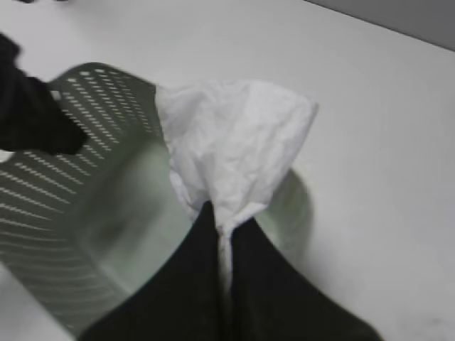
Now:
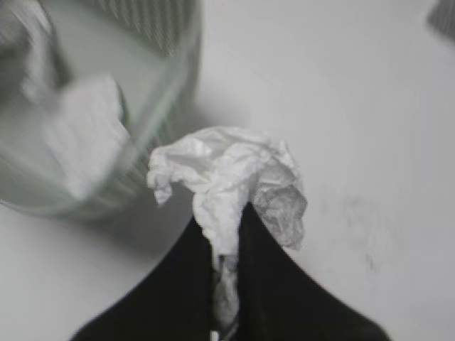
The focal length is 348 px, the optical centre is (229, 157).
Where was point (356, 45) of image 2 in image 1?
out of view
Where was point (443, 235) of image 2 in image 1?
out of view
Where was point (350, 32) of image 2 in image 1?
out of view
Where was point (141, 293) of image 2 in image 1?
on the gripper
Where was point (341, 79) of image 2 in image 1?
out of view
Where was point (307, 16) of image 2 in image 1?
out of view
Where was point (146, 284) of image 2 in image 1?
on the gripper
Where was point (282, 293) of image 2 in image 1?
on the gripper
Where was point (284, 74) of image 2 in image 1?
out of view
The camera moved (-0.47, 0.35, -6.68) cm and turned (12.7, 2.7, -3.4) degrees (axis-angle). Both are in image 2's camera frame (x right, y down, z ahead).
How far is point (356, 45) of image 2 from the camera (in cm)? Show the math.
Same point in image 1: out of view, so can't triangulate
Estimated depth ≈ 53.8 cm
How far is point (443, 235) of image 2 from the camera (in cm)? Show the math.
Same point in image 1: out of view, so can't triangulate
Estimated depth ≈ 34.7 cm
